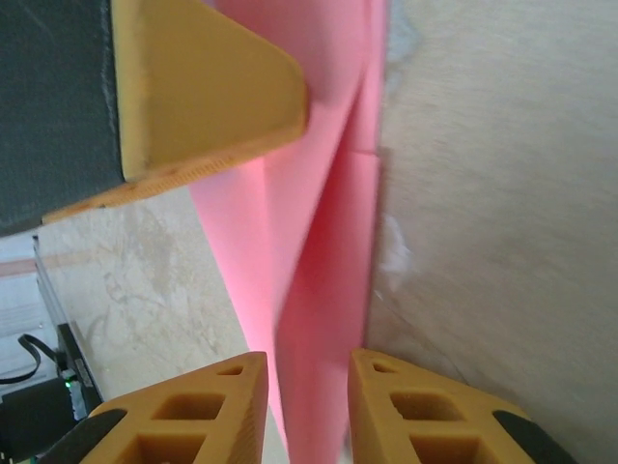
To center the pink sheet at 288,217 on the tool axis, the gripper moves 0.006 m to the left and 0.026 m up.
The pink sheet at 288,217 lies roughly 0.041 m from the fingertips.
